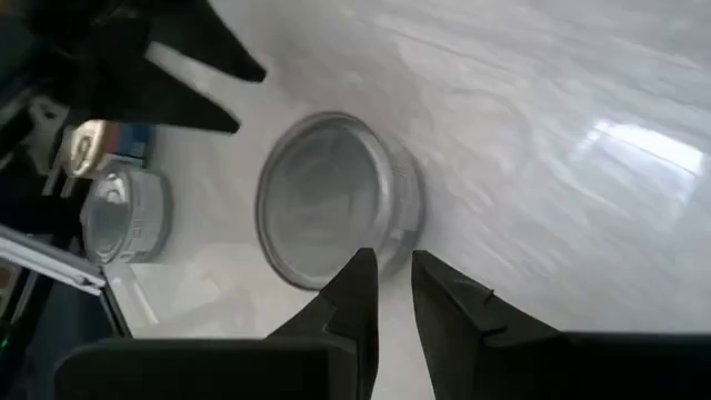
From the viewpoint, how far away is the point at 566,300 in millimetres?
135

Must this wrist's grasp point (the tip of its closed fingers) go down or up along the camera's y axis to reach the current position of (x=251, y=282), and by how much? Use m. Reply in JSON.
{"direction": "down", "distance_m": 0.036}

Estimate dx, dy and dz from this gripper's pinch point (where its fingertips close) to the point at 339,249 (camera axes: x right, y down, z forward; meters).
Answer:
(-0.020, 0.004, 0.059)

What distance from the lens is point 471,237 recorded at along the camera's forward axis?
0.521 ft

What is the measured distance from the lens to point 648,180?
0.126 m

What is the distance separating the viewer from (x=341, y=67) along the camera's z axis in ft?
0.712

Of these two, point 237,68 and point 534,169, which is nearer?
point 534,169

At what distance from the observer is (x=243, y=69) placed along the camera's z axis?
24.3 centimetres

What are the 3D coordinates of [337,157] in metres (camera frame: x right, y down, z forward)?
(-0.011, -0.021, 0.175)

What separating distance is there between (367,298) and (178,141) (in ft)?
0.986

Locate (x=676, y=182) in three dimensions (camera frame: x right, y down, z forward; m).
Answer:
(0.109, -0.006, 0.122)

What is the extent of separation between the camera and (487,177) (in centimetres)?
15.9

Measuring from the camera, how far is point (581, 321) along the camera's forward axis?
0.432ft

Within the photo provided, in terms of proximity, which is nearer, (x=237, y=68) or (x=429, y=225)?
(x=429, y=225)

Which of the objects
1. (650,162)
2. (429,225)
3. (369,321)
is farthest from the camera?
(429,225)

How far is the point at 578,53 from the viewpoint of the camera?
0.144 metres

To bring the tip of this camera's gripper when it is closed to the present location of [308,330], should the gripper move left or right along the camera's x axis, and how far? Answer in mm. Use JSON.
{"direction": "left", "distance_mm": 19}

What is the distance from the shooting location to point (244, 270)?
243mm

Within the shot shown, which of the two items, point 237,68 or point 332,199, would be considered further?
point 237,68

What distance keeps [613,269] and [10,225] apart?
517mm

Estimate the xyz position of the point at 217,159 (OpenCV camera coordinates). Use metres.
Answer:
(-0.111, -0.032, 0.278)

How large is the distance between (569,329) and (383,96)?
13.9cm

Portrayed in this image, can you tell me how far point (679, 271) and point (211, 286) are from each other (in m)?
0.262

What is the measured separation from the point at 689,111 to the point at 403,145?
11.0 cm

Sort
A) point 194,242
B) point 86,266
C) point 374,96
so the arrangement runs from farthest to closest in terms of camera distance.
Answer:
point 86,266 > point 194,242 > point 374,96

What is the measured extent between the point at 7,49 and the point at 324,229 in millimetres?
146

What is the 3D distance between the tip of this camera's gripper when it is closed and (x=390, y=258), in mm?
59
